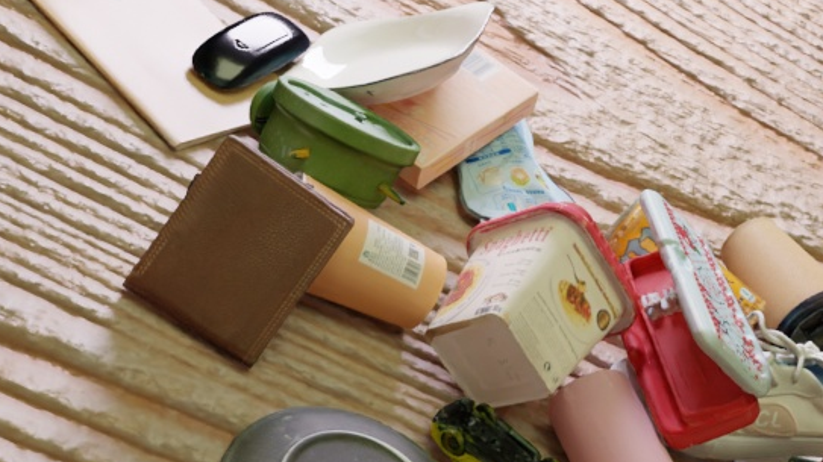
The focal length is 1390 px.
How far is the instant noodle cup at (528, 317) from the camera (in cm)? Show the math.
Edge pixels: (445, 368), (600, 230)
Real size parallel to the image plane ≈ 14.9 cm
Size in the image = sqrt((600 - 445)^2 + (368 - 230)^2) = 208 px
Depth = focal length * real size / size in the image = 1390 * 14.9 / 208 = 99.6 cm
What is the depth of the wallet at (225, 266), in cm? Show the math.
Edge pixels: (291, 174), (184, 328)
Real size parallel to the image plane ≈ 12.2 cm
Size in the image = sqrt((291 - 184)^2 + (328 - 174)^2) = 188 px
Depth = focal length * real size / size in the image = 1390 * 12.2 / 188 = 90.2 cm
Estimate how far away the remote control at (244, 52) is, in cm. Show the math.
Edge pixels: (196, 76), (300, 26)
Real size parallel to the image plane ≈ 9.2 cm
Size in the image = sqrt((300 - 196)^2 + (76 - 26)^2) = 115 px
Depth = focal length * real size / size in the image = 1390 * 9.2 / 115 = 111.2 cm
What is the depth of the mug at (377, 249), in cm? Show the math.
Edge pixels: (295, 177), (448, 269)
Real size parallel to the image plane ≈ 12.6 cm
Size in the image = sqrt((448 - 295)^2 + (269 - 177)^2) = 179 px
Depth = focal length * real size / size in the image = 1390 * 12.6 / 179 = 97.8 cm
